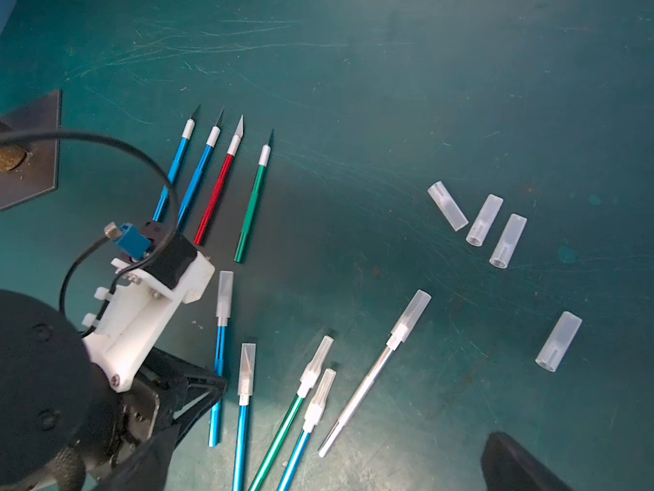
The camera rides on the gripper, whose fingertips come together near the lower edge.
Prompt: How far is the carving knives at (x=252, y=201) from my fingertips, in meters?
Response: 0.259 meters

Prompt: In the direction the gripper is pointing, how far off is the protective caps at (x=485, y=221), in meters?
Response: 0.194 meters

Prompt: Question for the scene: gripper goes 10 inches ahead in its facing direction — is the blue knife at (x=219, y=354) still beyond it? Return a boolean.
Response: false

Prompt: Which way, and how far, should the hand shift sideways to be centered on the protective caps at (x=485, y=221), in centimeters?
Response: right: 13.4 centimeters

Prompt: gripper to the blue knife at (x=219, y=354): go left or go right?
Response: left

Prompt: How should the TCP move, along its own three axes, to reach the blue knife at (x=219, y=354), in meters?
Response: left: 0.091 meters; down: 0.104 meters; forward: 0.171 meters

